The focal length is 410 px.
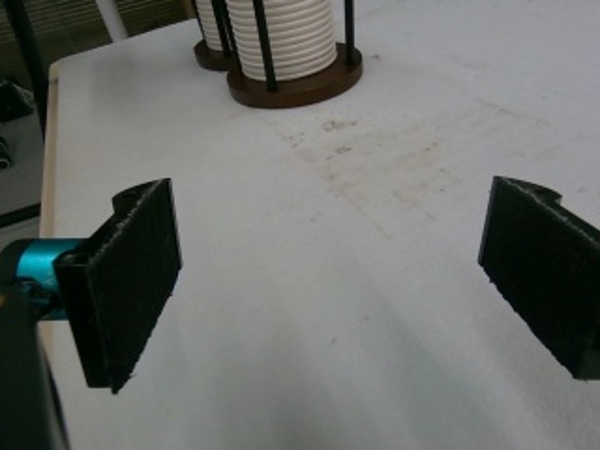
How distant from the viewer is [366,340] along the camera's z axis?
0.138 m

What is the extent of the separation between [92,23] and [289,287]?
2567 mm

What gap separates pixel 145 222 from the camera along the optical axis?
0.290 feet

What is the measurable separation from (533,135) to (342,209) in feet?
0.374

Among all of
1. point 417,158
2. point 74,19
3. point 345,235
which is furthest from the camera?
point 74,19

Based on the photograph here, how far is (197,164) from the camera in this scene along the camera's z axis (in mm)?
248

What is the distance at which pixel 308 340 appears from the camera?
0.142 meters

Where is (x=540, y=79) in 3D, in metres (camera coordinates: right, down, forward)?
(0.157, -0.095, 0.264)

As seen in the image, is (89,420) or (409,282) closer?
(89,420)

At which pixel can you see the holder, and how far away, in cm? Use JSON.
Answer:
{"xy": [299, 89], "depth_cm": 28.2}

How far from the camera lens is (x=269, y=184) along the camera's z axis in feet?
0.717

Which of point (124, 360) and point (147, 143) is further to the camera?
point (147, 143)

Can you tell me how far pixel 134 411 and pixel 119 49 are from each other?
0.477 m

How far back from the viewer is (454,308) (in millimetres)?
143

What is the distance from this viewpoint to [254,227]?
0.634 ft

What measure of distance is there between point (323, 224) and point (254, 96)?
0.143 m

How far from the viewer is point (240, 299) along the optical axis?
0.528 ft

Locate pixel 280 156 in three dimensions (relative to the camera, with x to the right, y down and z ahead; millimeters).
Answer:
(-12, -40, 239)
